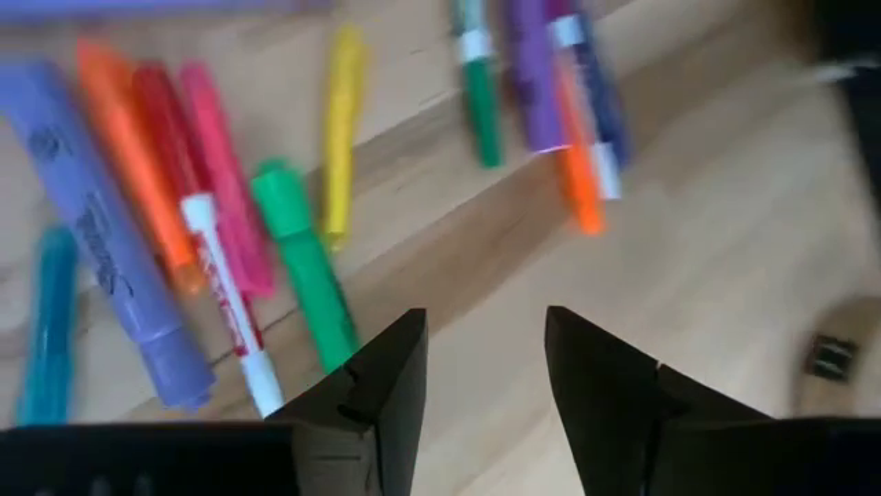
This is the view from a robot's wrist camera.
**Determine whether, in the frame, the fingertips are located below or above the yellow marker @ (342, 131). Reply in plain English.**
In the frame, the fingertips are below the yellow marker @ (342, 131).

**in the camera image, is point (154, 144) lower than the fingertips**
No.

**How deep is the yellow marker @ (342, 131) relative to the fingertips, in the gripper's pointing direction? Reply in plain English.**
Something like 3.4 inches.

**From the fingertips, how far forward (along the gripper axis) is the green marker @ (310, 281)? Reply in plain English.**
Around 2.3 inches to go.

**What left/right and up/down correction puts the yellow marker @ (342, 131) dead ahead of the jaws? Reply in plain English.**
Slide 2.1 inches to the left and 1.5 inches up.

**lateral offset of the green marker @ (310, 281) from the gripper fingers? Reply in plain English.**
Estimate: 2.5 inches to the left.

